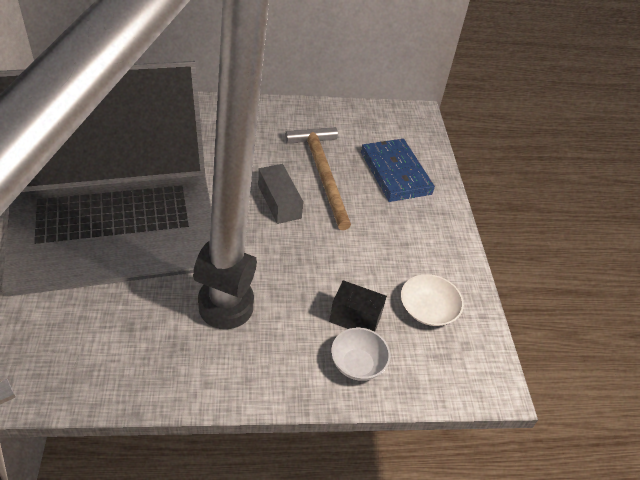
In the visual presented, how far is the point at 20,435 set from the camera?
2.981 ft

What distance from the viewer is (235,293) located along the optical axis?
96.4cm

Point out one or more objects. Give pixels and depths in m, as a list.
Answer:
- laptop (116, 190): 1.210 m
- box (397, 170): 1.307 m

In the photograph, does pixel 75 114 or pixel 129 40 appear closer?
pixel 75 114

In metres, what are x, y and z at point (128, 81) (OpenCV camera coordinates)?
(-0.347, -0.287, 1.157)

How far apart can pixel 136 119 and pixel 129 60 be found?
0.716 metres

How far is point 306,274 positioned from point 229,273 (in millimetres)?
209

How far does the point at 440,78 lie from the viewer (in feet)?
4.873

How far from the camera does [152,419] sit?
3.019 feet

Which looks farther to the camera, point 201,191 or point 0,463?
point 201,191

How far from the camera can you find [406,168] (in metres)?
1.314

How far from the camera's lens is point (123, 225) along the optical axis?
115.2 centimetres

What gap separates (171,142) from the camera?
4.001 ft

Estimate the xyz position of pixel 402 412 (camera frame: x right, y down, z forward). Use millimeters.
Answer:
(125, 261, 966)

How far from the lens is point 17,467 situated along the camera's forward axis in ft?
4.337

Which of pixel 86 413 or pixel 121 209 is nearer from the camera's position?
pixel 86 413

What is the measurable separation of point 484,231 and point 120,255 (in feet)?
4.459

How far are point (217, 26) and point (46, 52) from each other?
3.092ft
